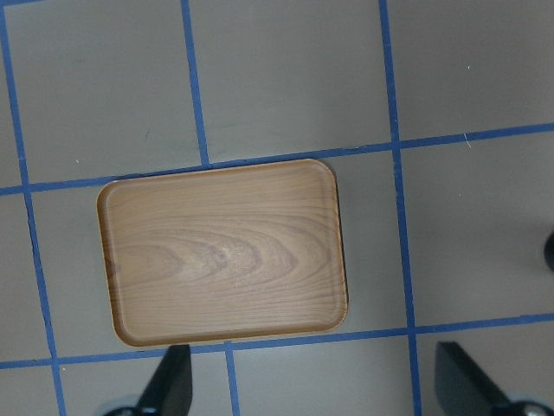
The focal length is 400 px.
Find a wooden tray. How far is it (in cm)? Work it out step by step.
Position in the image: (223, 253)
Opposite edges: (105, 268), (340, 242)
Apparent span = sqrt((340 - 105)^2 + (268 - 242)^2) = 236 px
Physical span: about 31.2 cm
Distance = focal length * physical span / apparent span = 400 * 31.2 / 236 = 52.9 cm
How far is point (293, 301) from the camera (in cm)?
52.6
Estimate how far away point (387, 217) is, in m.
0.513
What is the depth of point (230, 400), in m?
0.545
